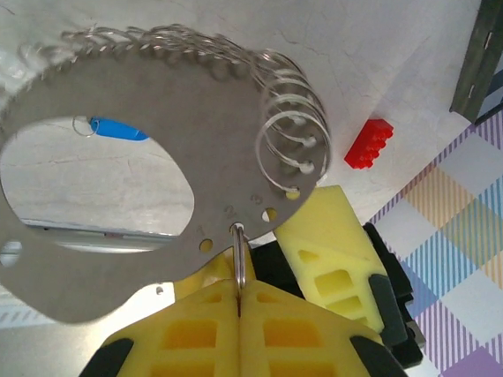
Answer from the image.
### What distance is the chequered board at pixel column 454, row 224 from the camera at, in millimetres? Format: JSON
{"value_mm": 632}

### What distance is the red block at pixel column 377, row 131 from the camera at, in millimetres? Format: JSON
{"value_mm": 411}

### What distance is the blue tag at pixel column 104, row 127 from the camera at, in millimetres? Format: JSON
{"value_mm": 250}

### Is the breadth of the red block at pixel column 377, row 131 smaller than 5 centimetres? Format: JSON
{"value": true}

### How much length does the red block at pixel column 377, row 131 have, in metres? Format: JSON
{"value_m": 0.070}

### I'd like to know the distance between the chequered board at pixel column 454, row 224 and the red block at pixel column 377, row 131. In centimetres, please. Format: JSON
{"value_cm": 35.4}

